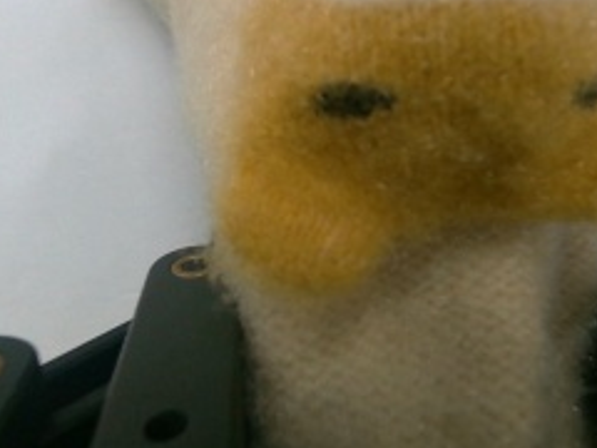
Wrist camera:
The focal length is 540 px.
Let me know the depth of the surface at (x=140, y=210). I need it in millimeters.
126 millimetres.
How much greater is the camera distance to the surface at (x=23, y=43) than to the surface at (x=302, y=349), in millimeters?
71 millimetres.
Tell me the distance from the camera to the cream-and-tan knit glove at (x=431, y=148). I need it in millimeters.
56 millimetres.
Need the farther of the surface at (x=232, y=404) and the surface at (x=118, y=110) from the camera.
The surface at (x=118, y=110).
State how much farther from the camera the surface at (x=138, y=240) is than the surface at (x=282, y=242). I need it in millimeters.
63 millimetres.
